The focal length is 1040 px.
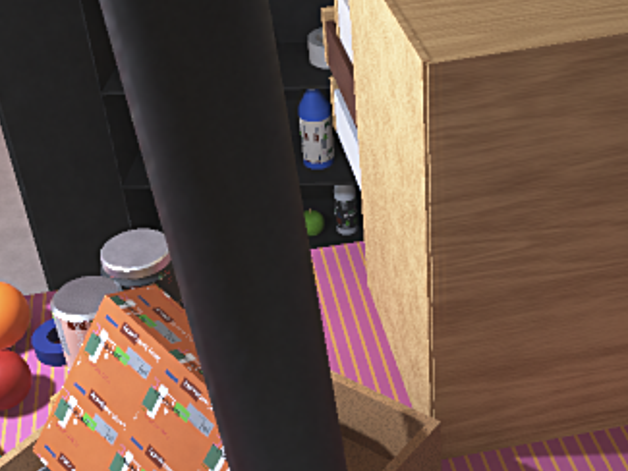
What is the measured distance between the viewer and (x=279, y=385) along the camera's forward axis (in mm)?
351

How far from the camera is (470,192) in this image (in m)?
0.817

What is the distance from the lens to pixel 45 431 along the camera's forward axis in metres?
0.861

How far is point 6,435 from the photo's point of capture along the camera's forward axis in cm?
105.6

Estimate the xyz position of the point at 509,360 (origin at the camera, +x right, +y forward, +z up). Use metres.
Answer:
(0.173, 0.924, -0.111)

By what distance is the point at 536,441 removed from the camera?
0.989 metres

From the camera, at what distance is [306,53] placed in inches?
87.50

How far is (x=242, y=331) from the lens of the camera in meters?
0.334

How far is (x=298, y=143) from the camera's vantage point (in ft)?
7.768

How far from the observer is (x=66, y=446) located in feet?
2.786
